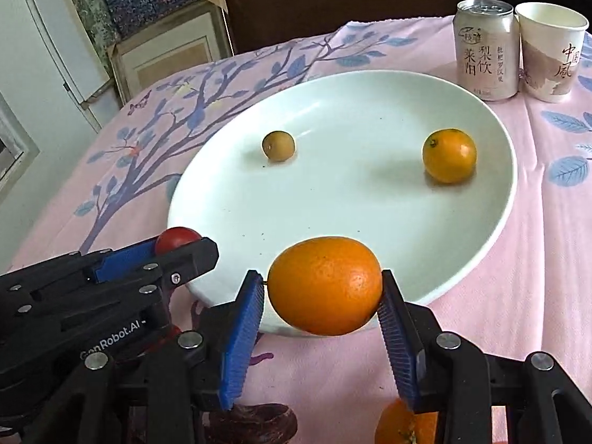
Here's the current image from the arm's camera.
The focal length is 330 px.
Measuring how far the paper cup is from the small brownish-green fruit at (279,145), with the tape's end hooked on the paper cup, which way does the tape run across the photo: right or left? Left.
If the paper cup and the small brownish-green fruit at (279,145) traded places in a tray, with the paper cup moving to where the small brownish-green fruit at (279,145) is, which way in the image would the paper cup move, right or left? Left.
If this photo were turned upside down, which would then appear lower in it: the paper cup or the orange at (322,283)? The paper cup.
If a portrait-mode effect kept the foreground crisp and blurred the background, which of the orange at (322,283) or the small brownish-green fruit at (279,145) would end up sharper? The orange.
